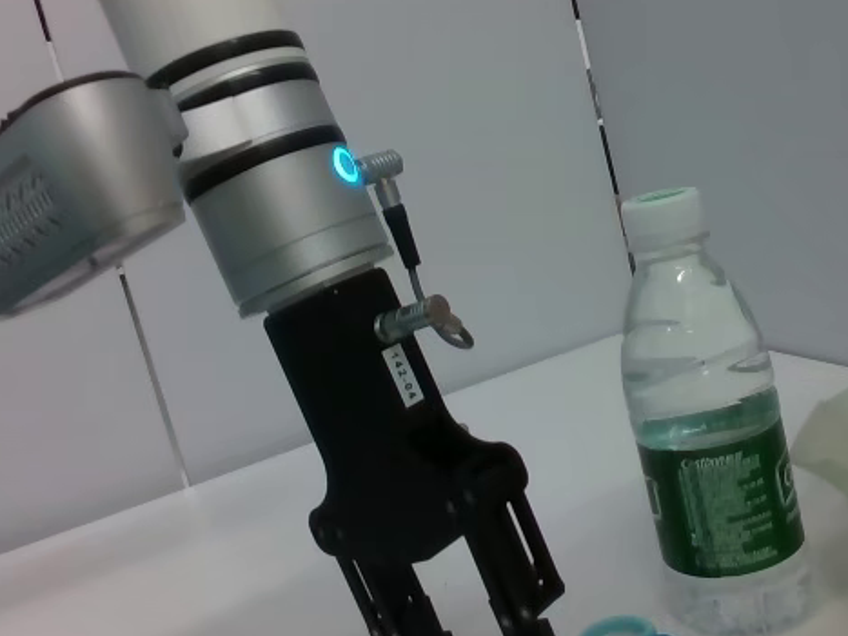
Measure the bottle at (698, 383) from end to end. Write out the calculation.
True size ≈ 17.8 cm
Edge pixels: (660, 191), (749, 635)
Apparent size = sqrt((749 - 660)^2 + (635 - 191)^2) = 453 px
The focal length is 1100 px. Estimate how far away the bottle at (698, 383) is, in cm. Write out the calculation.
Distance from the camera = focal length * true size / apparent size = 1100 * 17.8 / 453 = 43.2 cm
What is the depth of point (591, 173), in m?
0.936
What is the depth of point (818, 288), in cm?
73.8
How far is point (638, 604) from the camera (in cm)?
48.6
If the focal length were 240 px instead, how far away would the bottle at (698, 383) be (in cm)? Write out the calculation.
Distance from the camera = focal length * true size / apparent size = 240 * 17.8 / 453 = 9.4 cm
